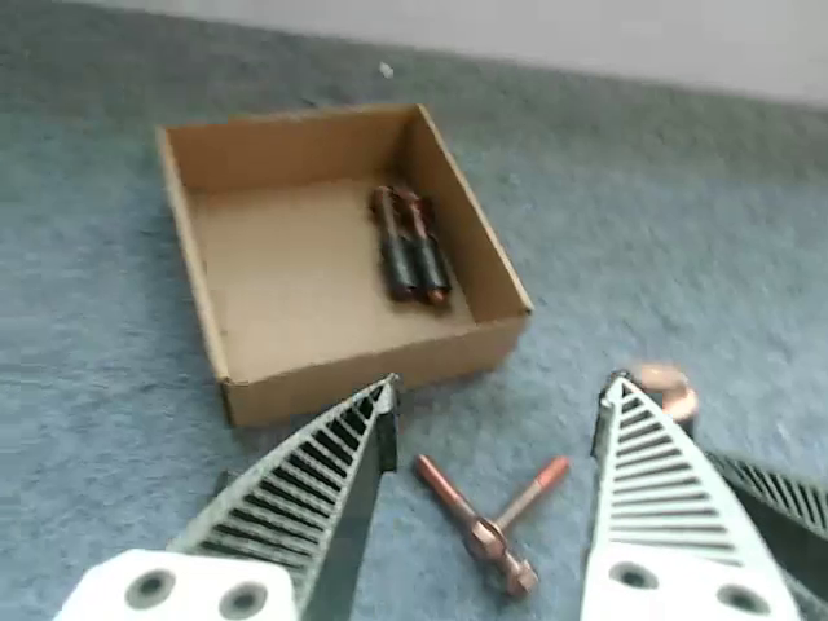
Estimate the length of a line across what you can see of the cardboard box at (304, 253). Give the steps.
Real size ≈ 15.3 cm
Endpoints: (191, 281), (480, 210)
Apparent size = √((480 − 191)² + (281 − 210)²) = 298 px
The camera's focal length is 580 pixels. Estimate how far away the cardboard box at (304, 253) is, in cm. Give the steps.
Depth = focal length × real size ÷ apparent size = 580 × 15.3 ÷ 298 = 29.8 cm
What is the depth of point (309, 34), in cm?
45.4
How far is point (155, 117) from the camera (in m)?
0.39
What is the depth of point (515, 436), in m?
0.31
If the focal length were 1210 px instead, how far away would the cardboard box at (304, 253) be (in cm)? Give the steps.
Depth = focal length × real size ÷ apparent size = 1210 × 15.3 ÷ 298 = 62.1 cm
